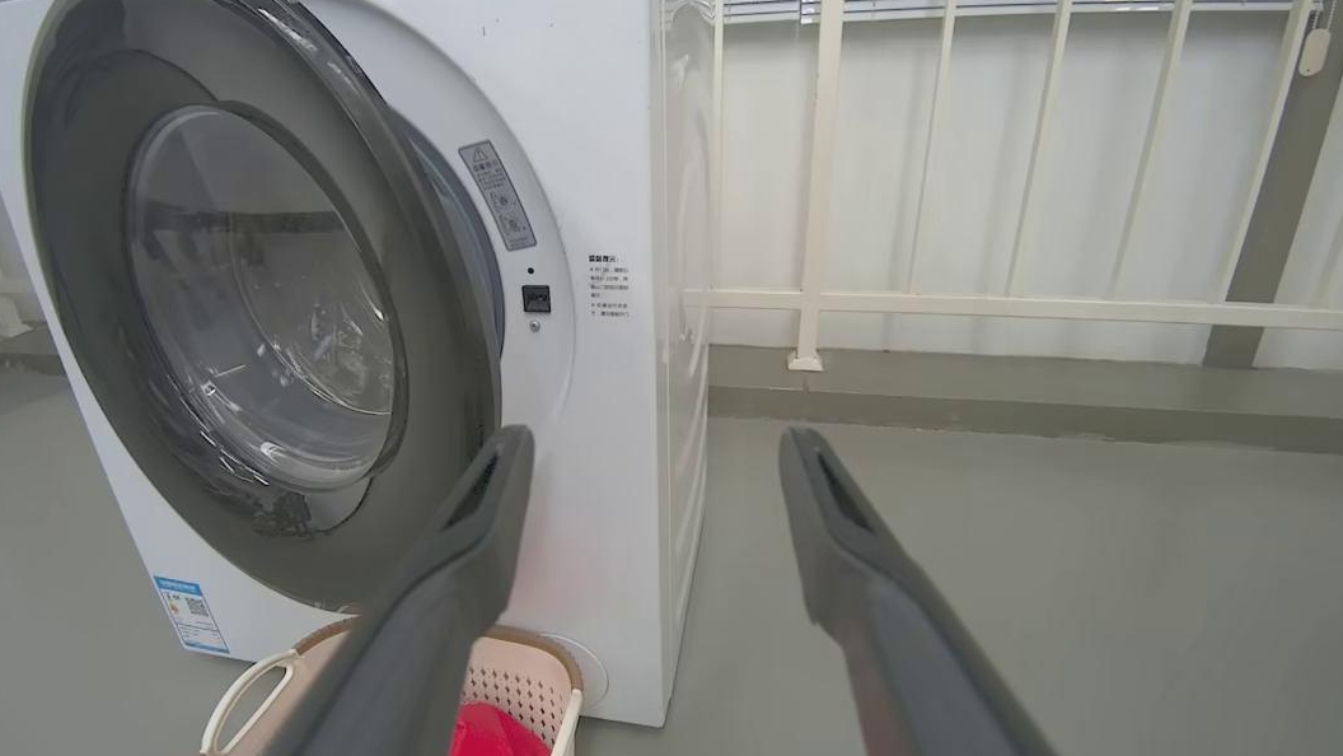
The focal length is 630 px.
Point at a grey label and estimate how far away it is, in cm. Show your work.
Pixel: (481, 161)
Endpoints: (473, 144), (525, 247)
Size in the image = sqrt((525 - 473)**2 + (247 - 144)**2) = 115 px
Actual size ~ 8.2 cm
Distance from the camera = focal length * actual size / size in the image = 630 * 8.2 / 115 = 44.9 cm
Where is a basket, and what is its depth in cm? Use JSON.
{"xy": [520, 666], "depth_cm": 56.9}
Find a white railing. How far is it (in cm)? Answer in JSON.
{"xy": [1273, 313], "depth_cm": 109.6}
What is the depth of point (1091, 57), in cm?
110.4
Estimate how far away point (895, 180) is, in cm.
124.3
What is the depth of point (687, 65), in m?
0.53
